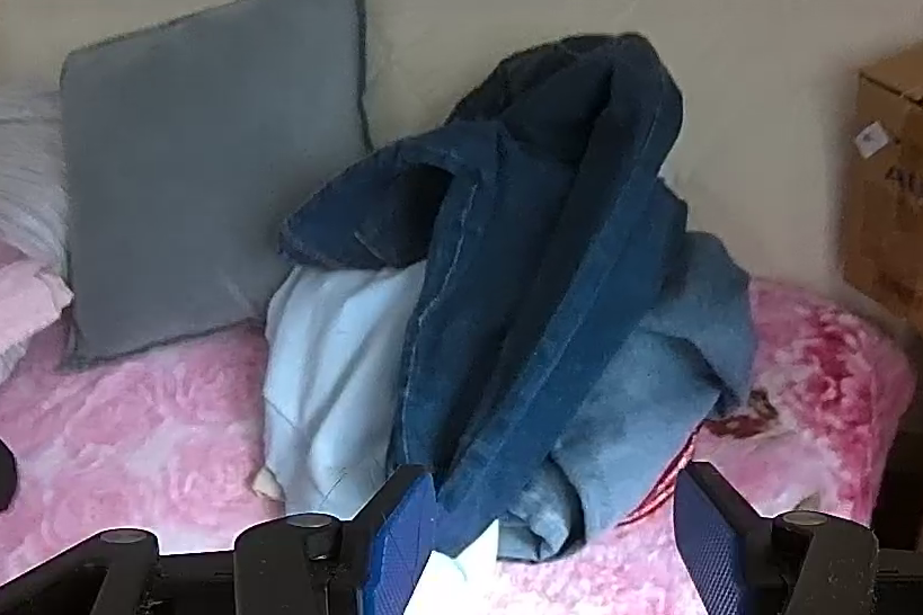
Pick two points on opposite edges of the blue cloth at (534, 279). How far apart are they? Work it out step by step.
Real size ≈ 31.3 cm
Opposite edges: (452, 113), (641, 493)
Size in pixels = sqrt((641 - 452)^2 + (493 - 113)^2) = 424 px
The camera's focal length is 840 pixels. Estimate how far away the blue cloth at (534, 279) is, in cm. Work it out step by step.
Distance from the camera = focal length * real size / size in pixels = 840 * 31.3 / 424 = 62.0 cm
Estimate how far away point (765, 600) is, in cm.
9.4
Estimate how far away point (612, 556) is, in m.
0.616
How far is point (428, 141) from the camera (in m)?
0.617
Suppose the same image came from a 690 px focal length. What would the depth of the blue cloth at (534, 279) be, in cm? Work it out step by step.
Distance from the camera = focal length * real size / size in pixels = 690 * 31.3 / 424 = 50.9 cm
